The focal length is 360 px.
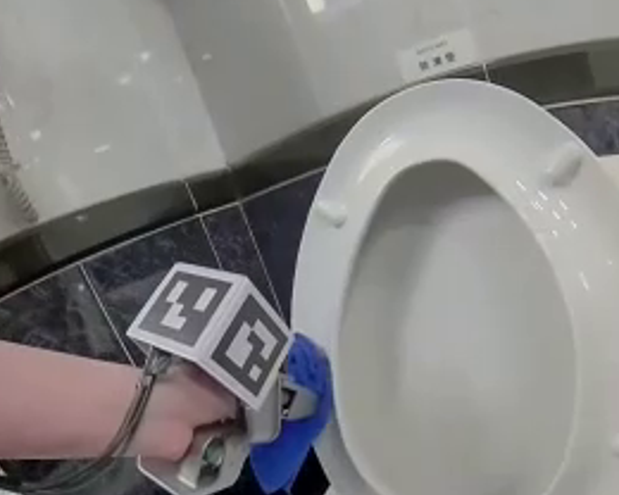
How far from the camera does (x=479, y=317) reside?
30.9cm

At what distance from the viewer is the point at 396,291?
0.355 m

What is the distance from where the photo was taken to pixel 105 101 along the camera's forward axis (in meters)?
0.550

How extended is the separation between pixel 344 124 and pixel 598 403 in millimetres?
493

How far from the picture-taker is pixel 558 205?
242mm

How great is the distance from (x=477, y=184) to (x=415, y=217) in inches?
2.43

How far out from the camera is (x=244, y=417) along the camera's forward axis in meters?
0.231

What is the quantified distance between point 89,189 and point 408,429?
537 millimetres

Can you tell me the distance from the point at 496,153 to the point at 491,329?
0.147m

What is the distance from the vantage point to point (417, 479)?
33.6 cm

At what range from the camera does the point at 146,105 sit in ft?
1.994

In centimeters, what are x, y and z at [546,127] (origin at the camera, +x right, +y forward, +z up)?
(17.0, 25.6, 9.9)

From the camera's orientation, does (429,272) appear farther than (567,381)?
Yes

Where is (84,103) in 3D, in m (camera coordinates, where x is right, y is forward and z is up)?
(-0.328, 0.519, 0.241)

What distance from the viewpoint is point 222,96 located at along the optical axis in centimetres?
68.2

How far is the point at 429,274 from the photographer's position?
1.110 ft

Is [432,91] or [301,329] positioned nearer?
[432,91]

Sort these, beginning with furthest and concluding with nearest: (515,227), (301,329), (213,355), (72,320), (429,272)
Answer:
(72,320) > (301,329) > (429,272) > (515,227) > (213,355)

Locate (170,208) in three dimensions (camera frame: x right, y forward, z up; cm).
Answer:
(-22.7, 59.9, 7.4)

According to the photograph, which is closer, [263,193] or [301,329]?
[301,329]

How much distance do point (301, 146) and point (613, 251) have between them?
48.8 centimetres

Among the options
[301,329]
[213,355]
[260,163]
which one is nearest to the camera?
[213,355]

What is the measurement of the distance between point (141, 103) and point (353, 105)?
1.118 feet
